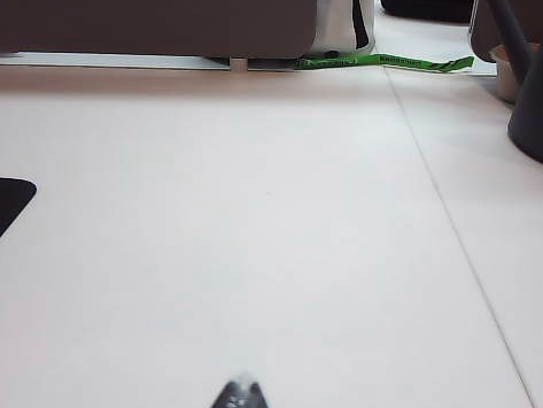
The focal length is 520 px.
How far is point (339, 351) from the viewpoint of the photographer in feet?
0.976

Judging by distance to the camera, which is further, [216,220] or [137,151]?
[137,151]

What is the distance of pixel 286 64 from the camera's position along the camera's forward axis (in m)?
0.722

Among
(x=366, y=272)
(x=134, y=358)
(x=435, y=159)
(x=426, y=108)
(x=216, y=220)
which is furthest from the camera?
(x=426, y=108)

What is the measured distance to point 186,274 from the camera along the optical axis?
35.4cm

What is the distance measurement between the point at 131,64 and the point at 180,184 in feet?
1.125

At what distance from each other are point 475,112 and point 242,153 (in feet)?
0.939

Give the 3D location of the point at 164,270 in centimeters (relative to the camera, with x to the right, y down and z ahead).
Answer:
(-7.1, 4.4, 35.6)

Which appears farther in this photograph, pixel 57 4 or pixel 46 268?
pixel 57 4

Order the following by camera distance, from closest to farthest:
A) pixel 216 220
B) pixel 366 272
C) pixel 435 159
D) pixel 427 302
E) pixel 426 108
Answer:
pixel 427 302 → pixel 366 272 → pixel 216 220 → pixel 435 159 → pixel 426 108

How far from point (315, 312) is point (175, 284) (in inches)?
3.66

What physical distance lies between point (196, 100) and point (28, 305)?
0.344 metres

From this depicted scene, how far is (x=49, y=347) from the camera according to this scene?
11.84 inches

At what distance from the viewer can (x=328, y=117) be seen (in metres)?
0.576

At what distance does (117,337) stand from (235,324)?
67 millimetres

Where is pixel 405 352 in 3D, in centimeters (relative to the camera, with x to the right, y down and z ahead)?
(7.6, 8.3, 29.7)

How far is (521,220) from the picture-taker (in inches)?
16.09

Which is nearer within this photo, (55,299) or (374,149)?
(55,299)

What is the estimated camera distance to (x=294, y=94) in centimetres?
63.6

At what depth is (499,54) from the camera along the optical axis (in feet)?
2.048

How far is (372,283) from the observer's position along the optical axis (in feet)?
1.135

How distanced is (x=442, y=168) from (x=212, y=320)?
0.273 metres

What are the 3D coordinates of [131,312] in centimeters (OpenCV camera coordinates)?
(-8.5, 6.5, 32.4)
